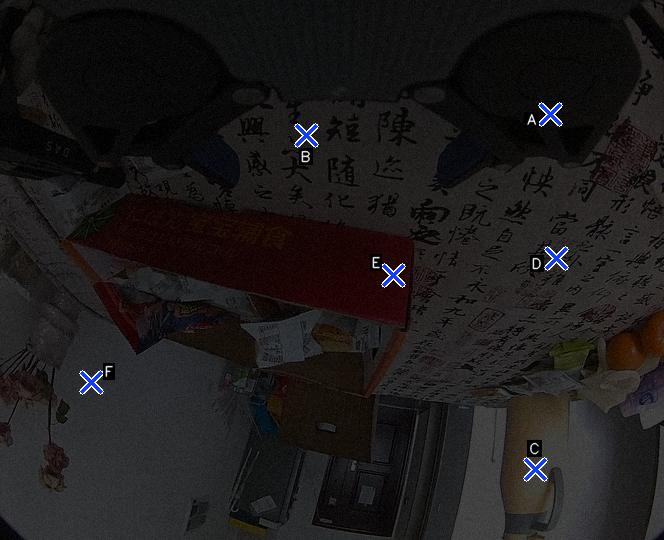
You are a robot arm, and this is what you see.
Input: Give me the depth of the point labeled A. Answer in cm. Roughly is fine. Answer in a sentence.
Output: From the viewpoint of this photo, the point labeled A is 5 cm away.
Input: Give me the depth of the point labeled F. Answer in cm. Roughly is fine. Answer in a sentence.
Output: The depth of the point labeled F is 79 cm.
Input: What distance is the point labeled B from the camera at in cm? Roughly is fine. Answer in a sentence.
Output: The point labeled B has a depth from the camera of 16 cm.
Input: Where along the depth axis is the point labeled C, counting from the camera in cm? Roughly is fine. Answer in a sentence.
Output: The point labeled C is at a depth of 37 cm.
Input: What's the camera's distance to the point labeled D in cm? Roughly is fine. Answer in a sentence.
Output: The point labeled D appears at a camera distance of 19 cm.
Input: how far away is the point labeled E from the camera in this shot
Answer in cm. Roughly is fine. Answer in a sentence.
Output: Judging by eye, the point labeled E is 19 cm from the camera.
